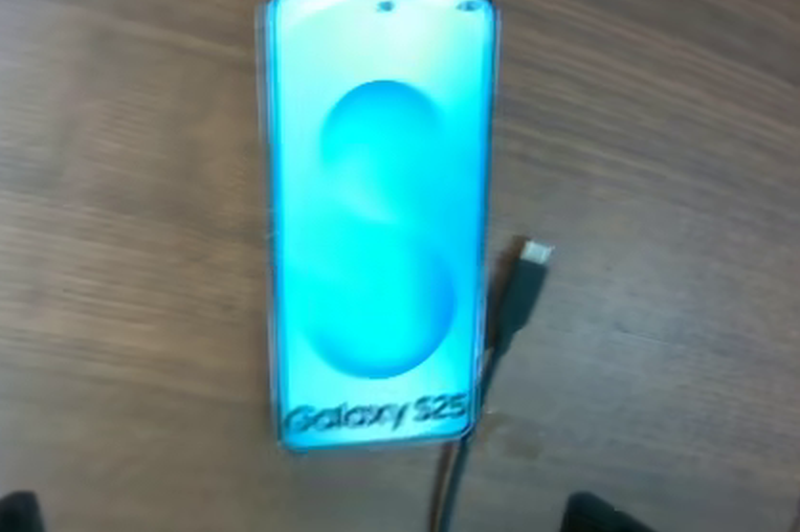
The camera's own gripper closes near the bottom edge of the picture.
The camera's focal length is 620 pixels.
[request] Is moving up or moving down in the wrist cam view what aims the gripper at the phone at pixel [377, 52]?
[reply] up
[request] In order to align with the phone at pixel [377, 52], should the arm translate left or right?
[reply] right
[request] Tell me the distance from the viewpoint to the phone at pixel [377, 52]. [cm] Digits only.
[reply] 18.1
